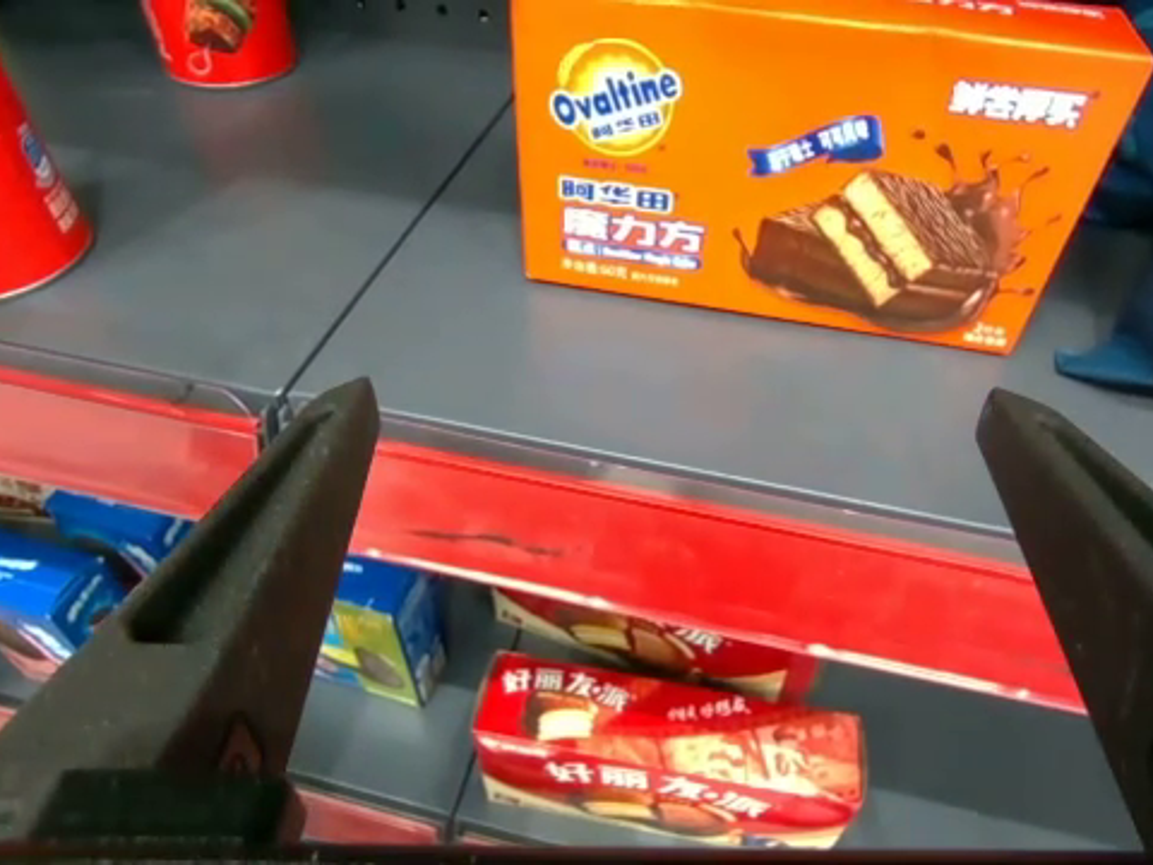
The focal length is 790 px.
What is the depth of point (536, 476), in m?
0.24
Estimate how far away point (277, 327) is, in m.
0.28
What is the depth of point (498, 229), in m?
0.32
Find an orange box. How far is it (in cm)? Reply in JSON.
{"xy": [827, 166], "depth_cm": 24.3}
